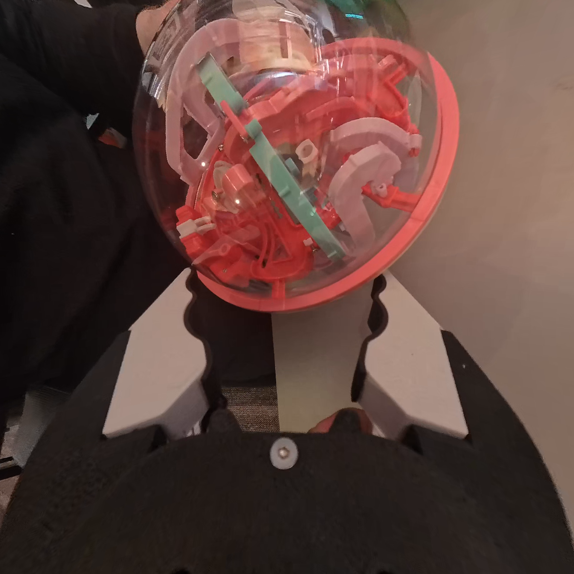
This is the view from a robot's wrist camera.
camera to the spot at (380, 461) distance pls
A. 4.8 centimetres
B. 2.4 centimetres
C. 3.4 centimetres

A

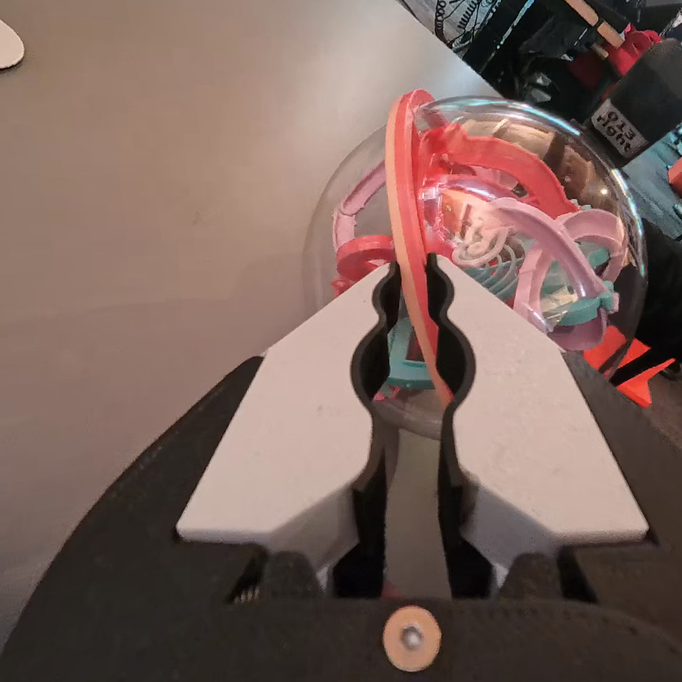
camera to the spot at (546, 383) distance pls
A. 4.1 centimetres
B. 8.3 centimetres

B

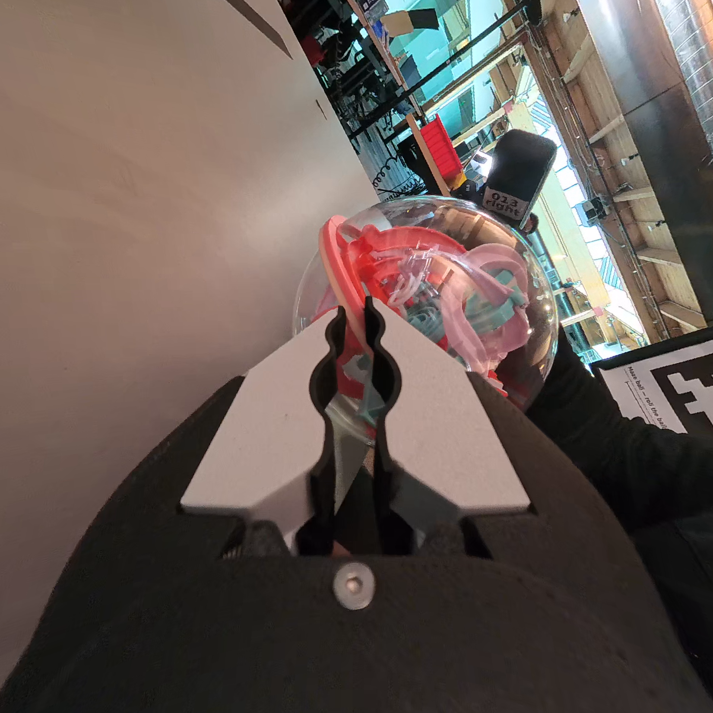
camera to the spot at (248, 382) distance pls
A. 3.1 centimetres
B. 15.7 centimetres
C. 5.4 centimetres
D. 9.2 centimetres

D

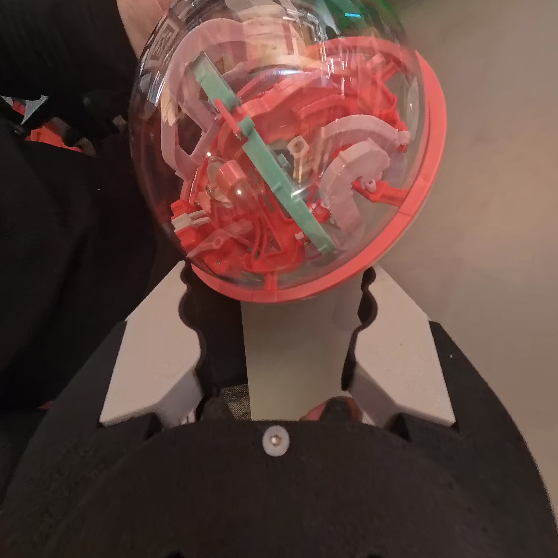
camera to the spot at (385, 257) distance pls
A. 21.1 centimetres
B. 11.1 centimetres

A

